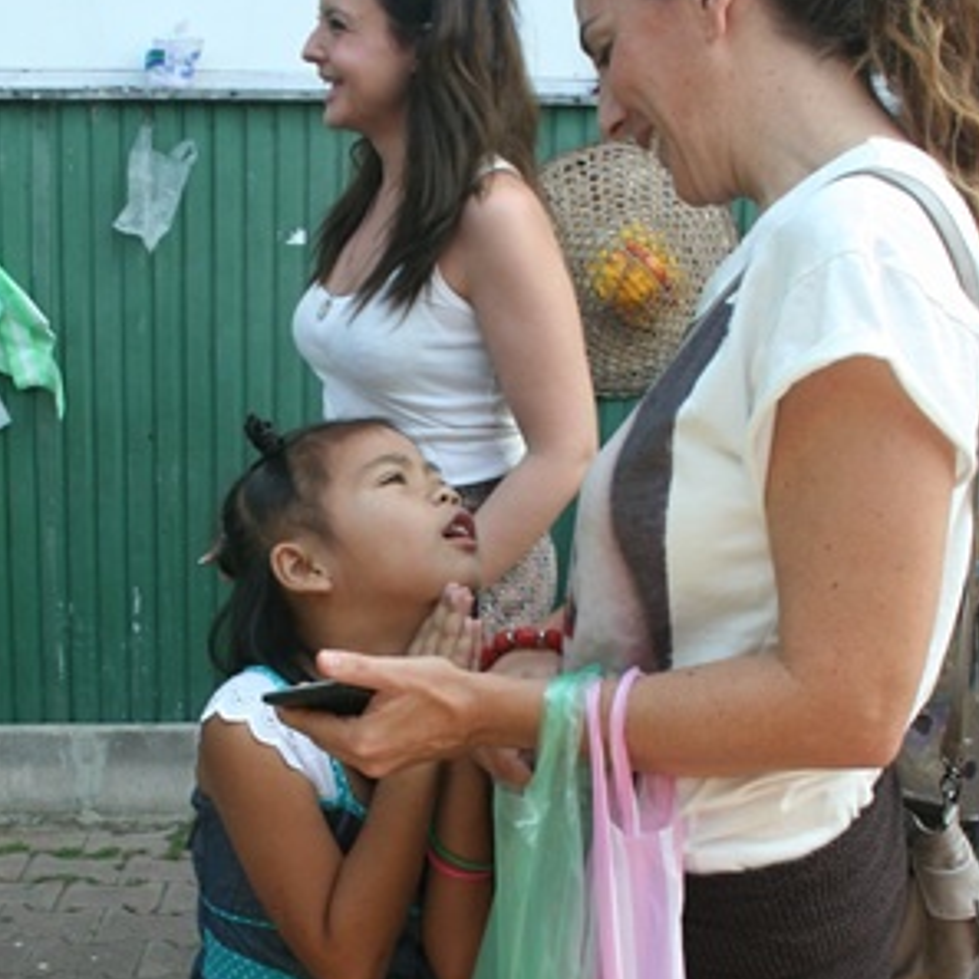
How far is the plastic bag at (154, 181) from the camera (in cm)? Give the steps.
Edge pixels: (188, 138), (148, 253)
Physical size: about 35.0 cm
Apparent size = sqrt((188 - 148)^2 + (253 - 138)^2) = 122 px
Focal length: about 1820 px
Distance from the camera = focal length * physical size / apparent size = 1820 * 35.0 / 122 = 522.1 cm
